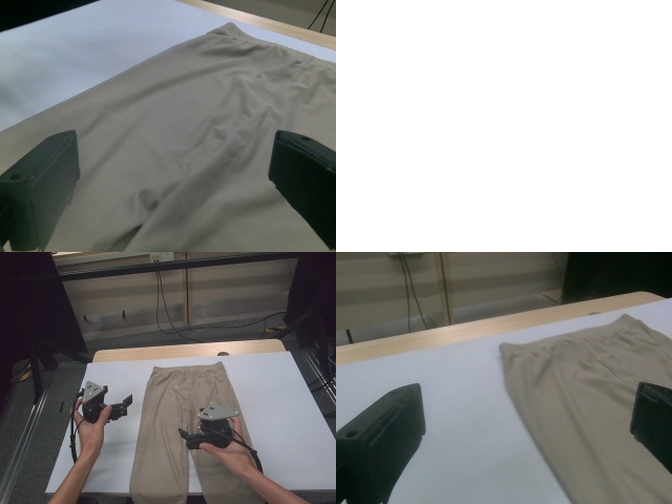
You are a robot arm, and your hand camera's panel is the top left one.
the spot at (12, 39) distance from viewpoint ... 33.3 cm.
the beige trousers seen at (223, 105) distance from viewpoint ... 23.9 cm.
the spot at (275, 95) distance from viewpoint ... 24.9 cm.
